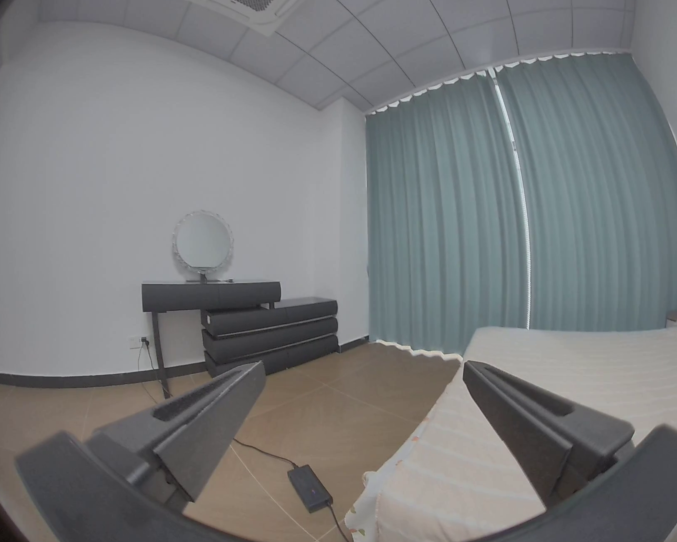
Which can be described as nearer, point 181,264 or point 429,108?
point 181,264

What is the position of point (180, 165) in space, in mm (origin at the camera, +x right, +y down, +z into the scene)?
(-1338, -847, 1479)

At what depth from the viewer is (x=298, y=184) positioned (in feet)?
7.584

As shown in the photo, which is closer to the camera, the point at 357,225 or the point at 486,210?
the point at 486,210

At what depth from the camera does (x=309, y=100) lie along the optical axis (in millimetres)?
2268

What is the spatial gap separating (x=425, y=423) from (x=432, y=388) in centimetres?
106.0

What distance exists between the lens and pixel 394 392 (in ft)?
4.422

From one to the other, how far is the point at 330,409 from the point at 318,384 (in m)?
0.344

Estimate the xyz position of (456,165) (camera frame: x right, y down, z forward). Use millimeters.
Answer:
(1124, -1018, 1759)

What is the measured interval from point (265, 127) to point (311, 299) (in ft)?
6.214

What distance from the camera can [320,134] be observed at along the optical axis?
2.459 m

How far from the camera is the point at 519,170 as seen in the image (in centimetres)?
134.5

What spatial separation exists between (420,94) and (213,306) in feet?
9.836

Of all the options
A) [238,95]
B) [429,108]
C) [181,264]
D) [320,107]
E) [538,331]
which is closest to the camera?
[538,331]

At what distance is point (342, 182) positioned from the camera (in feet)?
7.415

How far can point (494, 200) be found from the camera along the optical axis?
5.029 feet

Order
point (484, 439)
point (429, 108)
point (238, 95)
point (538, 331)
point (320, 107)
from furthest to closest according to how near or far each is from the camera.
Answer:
point (320, 107) → point (429, 108) → point (238, 95) → point (538, 331) → point (484, 439)

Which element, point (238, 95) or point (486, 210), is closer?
point (486, 210)

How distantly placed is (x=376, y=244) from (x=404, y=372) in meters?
1.402

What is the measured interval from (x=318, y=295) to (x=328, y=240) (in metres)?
0.624

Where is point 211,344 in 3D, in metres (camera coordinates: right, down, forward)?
(-0.915, 0.523, 1.413)

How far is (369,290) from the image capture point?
8.255 feet

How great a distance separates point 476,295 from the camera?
1680 mm
